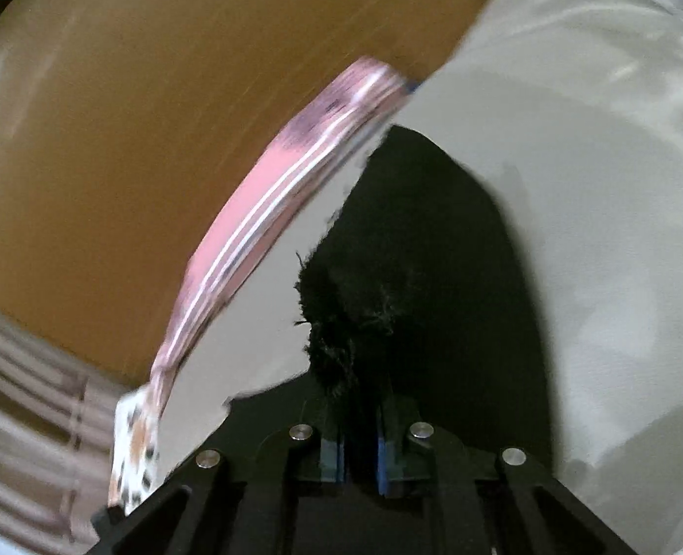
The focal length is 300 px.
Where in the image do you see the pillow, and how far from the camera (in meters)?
(260,192), 0.507 meters

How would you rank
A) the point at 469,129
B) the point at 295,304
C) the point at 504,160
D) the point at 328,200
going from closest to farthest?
the point at 504,160 → the point at 469,129 → the point at 295,304 → the point at 328,200

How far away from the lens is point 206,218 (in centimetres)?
68.5

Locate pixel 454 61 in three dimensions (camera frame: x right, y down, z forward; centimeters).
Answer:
(18.9, -38.1, 40.3)

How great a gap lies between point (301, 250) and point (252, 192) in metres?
0.161

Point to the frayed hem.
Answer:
(338,315)

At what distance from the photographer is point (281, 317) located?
0.418 metres

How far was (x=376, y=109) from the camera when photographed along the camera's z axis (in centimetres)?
42.8

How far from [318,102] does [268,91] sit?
5.12 inches

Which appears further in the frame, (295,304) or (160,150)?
(160,150)

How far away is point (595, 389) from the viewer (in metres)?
0.119

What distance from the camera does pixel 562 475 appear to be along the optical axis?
108 mm

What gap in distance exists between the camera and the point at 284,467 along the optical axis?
0.062 m

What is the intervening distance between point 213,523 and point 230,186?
0.692 m

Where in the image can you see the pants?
(422,255)

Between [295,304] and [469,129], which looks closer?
[469,129]

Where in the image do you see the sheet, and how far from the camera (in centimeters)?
(604, 207), 15.4 centimeters

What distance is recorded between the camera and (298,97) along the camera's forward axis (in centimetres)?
53.5

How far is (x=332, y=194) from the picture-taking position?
1.534 feet

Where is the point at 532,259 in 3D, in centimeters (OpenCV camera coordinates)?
(13.7, -1.5, 18.8)

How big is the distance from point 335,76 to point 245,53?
7.33 inches
